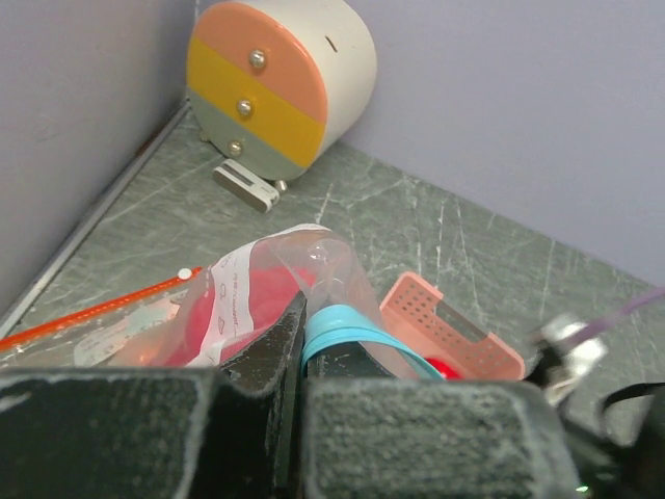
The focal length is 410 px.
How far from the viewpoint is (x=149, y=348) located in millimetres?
418

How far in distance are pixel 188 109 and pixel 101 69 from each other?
0.816 ft

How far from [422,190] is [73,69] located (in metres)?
0.60

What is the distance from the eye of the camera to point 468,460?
0.099 feet

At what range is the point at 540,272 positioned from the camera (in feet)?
2.61

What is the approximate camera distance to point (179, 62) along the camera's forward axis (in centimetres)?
67.0

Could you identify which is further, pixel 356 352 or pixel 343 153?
pixel 343 153

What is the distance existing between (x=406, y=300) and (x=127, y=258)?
1.265ft

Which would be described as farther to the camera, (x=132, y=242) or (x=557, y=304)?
(x=557, y=304)

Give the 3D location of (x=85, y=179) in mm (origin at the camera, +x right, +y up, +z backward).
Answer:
(-321, 95, -526)

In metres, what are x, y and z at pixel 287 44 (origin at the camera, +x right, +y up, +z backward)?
(-0.052, 0.247, -0.480)

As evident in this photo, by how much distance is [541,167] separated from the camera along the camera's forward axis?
29.35 inches

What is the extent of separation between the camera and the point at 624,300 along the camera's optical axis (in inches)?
33.25

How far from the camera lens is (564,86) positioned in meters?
0.62

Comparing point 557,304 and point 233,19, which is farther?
point 557,304

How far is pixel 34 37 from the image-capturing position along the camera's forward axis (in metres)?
0.35

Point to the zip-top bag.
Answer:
[260, 281]

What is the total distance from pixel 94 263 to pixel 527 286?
0.72 metres
